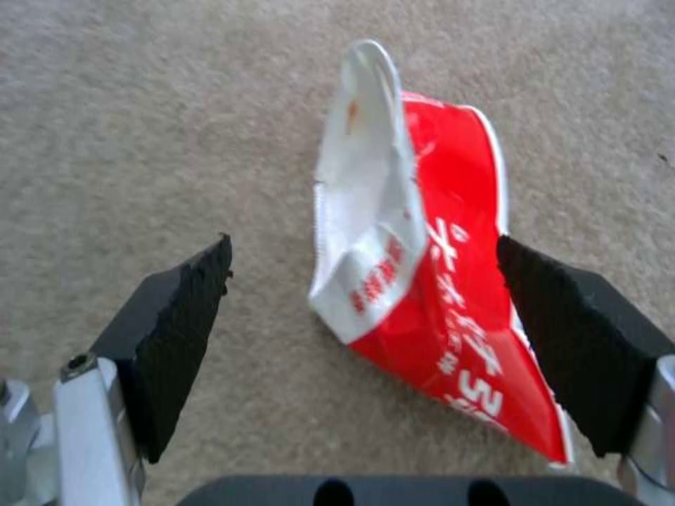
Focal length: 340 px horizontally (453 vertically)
How far are the crushed red-and-white paper cup at x=429, y=280 and the surface at x=427, y=434 from each other? Report lengths in mm. Digits only.
=> 63
Q: distance between the surface at x=604, y=341 and the surface at x=155, y=78? Report lengths in mm. Digits only.
=> 260
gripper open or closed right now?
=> open
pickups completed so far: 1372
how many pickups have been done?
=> 1372 pickups
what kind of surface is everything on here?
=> beige-grey carpet
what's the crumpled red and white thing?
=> It looks like an empty paper bag or food packet with white print on it.
Which is the far one, the crushed red-and-white paper cup at x=429, y=280 or the surface at x=427, y=434?
=> surface at x=427, y=434
How far do you reckon the surface at x=235, y=407 is from the surface at x=572, y=230? Report lengths in mm. Digits only.
=> 207
